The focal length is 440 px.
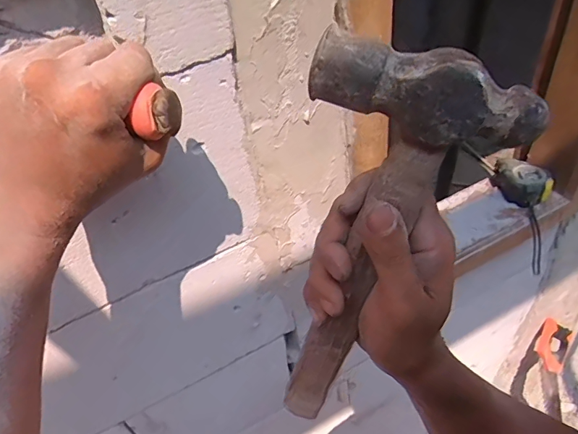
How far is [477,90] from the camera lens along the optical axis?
0.601 ft

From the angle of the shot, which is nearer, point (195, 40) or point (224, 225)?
point (195, 40)

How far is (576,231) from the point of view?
35.33 inches

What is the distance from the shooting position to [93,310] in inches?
16.77

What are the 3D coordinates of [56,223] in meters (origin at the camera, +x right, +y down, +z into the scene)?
(-0.131, 0.004, 0.248)

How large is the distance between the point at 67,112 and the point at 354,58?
5.46 inches

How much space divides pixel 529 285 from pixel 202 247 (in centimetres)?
72.8

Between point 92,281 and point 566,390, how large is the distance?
149.4 cm

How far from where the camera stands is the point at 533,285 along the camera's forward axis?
882 millimetres

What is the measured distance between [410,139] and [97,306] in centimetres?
34.9

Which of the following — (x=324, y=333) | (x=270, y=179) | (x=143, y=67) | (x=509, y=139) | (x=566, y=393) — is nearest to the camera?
(x=509, y=139)

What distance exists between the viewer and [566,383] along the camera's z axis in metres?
1.359

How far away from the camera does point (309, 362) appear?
0.320m

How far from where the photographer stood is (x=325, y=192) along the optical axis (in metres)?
0.480

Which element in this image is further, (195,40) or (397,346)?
(195,40)

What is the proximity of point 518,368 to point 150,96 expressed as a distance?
1.250 metres

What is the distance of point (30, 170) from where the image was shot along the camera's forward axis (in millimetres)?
232

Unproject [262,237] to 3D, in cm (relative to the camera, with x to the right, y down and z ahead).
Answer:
(-2.8, 2.3, 47.6)

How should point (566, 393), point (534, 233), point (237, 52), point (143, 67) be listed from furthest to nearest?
point (566, 393), point (534, 233), point (237, 52), point (143, 67)

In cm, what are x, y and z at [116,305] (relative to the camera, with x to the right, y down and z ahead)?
(-17.4, 8.9, 43.9)

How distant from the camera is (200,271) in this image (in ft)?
1.520

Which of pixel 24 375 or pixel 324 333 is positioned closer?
pixel 24 375

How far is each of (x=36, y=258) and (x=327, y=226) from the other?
0.166 m
